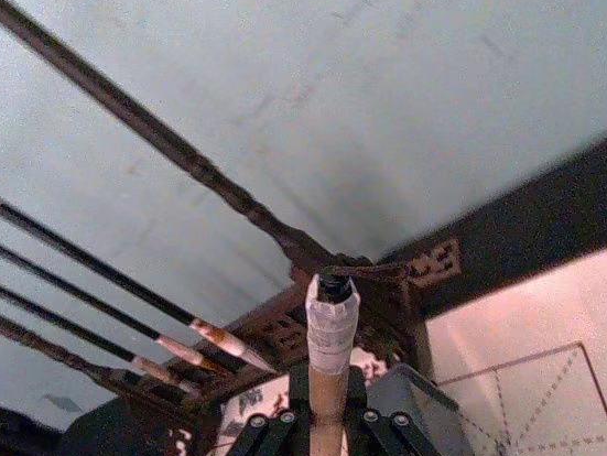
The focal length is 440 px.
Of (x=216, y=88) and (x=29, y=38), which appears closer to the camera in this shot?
(x=29, y=38)

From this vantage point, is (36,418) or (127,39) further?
(36,418)

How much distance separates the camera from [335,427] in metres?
0.15

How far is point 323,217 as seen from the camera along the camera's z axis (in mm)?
398

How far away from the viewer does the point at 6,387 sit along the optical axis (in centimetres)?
78.1

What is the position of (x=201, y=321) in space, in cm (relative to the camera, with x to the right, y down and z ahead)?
(-7.1, 6.5, 30.1)

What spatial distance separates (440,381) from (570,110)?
0.21 m

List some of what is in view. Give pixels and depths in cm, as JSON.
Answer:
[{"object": "pale end cap", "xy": [331, 318], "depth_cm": 12.6}]

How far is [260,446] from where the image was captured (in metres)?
0.13

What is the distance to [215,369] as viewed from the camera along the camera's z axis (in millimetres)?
348

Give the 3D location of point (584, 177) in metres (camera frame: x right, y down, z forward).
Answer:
(0.196, -0.035, 0.300)

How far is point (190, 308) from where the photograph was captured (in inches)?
20.85

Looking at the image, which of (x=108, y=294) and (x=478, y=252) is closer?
(x=478, y=252)

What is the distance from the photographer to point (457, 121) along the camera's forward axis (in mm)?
316

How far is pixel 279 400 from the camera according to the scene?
40.1 cm

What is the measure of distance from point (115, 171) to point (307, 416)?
31.4 centimetres

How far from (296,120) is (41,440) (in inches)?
36.72

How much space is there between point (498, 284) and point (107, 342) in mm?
293
